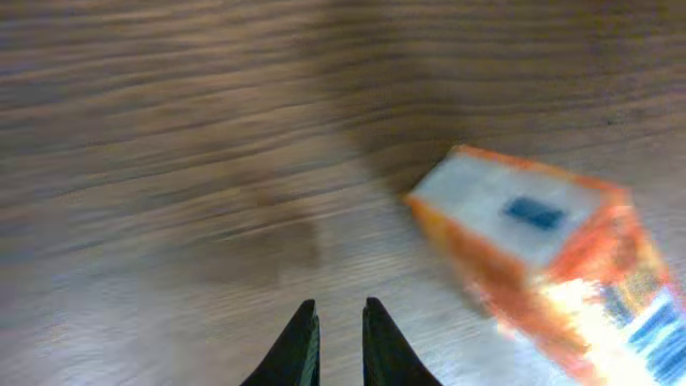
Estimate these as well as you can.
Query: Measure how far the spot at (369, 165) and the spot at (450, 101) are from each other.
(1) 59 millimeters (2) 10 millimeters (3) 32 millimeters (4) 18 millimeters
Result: 3
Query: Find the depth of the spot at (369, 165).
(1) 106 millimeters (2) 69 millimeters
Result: 1
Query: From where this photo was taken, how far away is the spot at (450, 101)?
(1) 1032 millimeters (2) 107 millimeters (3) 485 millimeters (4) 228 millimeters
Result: 2
